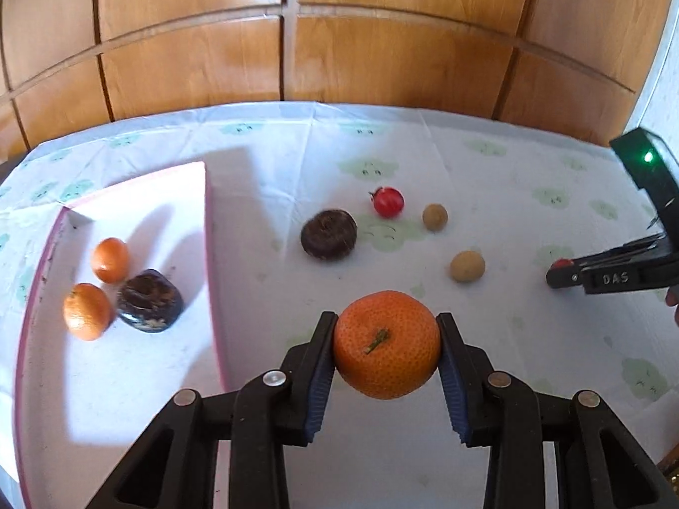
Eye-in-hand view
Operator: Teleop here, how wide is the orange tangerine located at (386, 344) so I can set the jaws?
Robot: roughly 0.036 meters
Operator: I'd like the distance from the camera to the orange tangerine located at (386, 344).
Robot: Approximately 0.090 meters.
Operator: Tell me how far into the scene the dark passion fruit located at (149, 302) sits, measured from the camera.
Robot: The dark passion fruit located at (149, 302) sits about 0.144 meters away.
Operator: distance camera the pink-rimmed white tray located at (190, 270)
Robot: Estimated at 0.198 meters.
